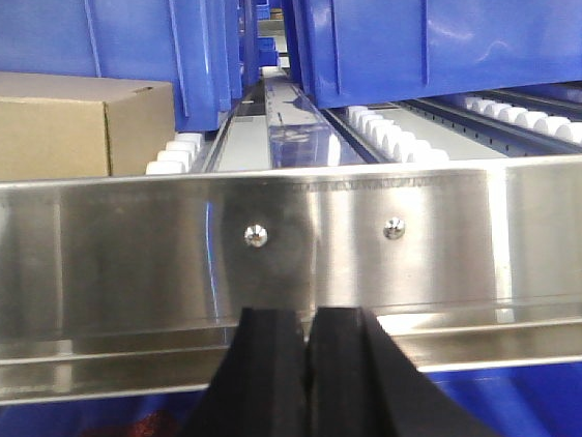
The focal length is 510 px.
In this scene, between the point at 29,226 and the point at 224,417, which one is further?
the point at 29,226

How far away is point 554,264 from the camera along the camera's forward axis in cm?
21.3

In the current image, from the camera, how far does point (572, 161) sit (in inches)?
7.88

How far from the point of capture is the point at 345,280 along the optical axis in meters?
0.207

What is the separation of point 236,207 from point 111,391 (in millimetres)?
98

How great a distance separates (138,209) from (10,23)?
295 mm

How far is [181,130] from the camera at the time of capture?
0.430 meters

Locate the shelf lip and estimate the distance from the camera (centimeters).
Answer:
[384, 252], 20.6 centimeters

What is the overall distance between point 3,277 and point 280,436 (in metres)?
0.168

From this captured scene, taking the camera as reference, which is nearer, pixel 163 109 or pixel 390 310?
pixel 390 310

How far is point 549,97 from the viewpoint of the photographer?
2.116ft

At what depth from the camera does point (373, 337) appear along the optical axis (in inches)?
3.75

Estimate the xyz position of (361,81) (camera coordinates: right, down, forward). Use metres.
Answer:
(0.078, -0.151, 0.556)

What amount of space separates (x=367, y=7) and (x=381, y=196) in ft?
1.284

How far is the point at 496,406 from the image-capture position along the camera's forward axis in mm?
857

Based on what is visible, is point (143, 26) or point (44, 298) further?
point (143, 26)

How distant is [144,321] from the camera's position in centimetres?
20.8

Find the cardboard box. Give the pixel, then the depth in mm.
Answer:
(64, 125), 259 mm

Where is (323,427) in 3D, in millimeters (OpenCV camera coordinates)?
(5, 30, 76)
